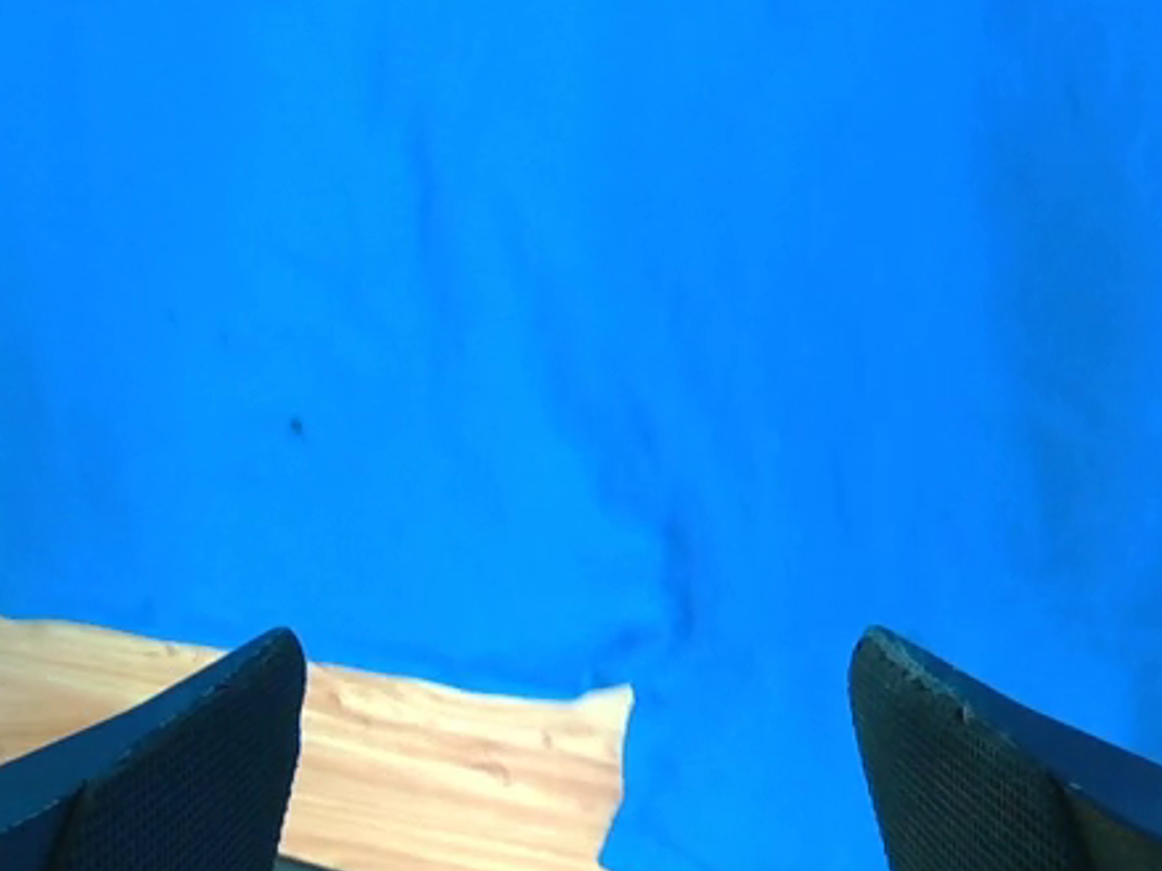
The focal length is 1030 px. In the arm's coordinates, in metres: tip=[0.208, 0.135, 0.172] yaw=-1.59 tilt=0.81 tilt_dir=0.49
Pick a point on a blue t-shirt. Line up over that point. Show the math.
Blue t-shirt: at (549, 292)
Where the gripper would land: (838, 505)
Gap right in the image ~ -0.090 m
Gap up in the image ~ 0.060 m
Image right, in the arm's axes = (cos(yaw), sin(yaw)) = (cos(-1.59), sin(-1.59)) = (-0.019, -1.000)
Image up, in the arm's axes = (-sin(yaw), cos(yaw)) = (1.000, -0.019)
Move = gap right * image right + gap up * image up = -0.090 * (-0.019, -1.000) + 0.060 * (1.000, -0.019) = (0.062, 0.089) m
New position = tip + move = (0.208, 0.135) + (0.062, 0.089) = (0.270, 0.224) m
Distance to move = sqrt(0.062**2 + 0.089**2) = 0.108 m
Already lined up (within 0.02 m)? 0.108 >= 0.02, so no
